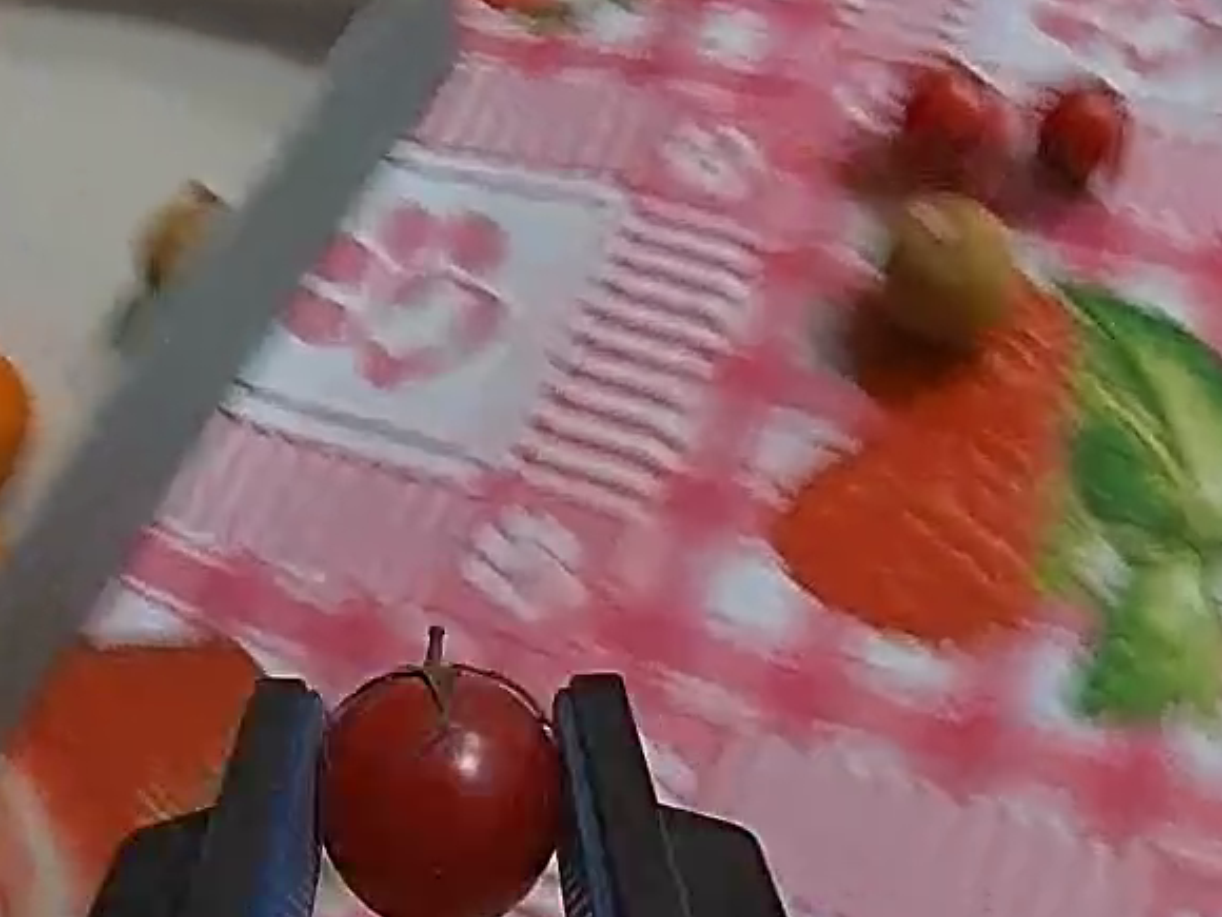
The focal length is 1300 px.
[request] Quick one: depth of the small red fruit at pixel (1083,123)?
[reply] ~21.9 cm.
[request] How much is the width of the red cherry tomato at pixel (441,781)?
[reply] ~2.3 cm.
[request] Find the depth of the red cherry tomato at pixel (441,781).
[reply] ~10.3 cm.
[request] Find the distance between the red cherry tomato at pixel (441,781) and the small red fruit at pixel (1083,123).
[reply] ~18.5 cm.
